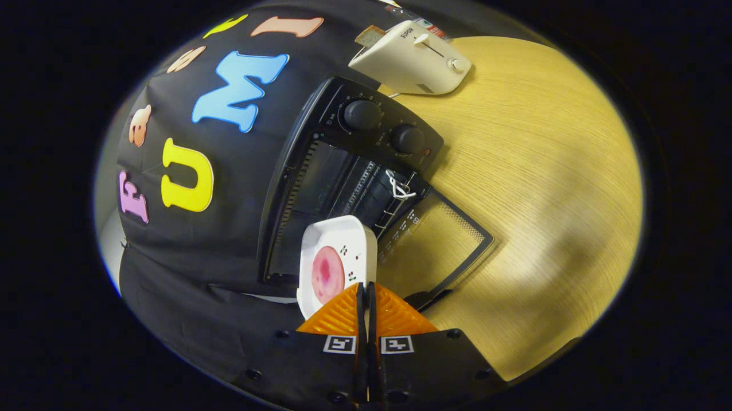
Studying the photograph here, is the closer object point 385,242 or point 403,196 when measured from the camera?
point 403,196

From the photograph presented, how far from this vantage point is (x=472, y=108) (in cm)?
20.4

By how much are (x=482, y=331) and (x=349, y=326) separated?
0.578ft

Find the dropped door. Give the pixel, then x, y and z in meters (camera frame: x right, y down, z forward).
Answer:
(441, 245), at (0.092, 0.056, 0.212)

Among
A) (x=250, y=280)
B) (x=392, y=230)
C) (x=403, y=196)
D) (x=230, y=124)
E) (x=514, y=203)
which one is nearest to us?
(x=514, y=203)

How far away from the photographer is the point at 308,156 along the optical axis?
17.5cm

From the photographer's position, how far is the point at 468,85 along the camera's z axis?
206 millimetres

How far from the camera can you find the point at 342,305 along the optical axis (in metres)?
0.102

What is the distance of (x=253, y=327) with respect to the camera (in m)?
0.588

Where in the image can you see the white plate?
(361, 264)

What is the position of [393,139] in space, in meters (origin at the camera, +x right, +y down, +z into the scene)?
(0.029, -0.082, 0.191)

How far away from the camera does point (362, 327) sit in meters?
0.078

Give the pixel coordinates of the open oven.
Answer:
(343, 182)

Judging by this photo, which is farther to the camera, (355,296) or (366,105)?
(366,105)

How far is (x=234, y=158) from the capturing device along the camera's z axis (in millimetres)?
540

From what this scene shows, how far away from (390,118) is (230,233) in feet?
2.700

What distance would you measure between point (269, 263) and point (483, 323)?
29.4cm

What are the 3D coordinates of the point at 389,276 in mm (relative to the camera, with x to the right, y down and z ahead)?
(37, 125, 271)

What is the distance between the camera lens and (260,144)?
1.809 feet

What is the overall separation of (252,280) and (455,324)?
1.030 meters
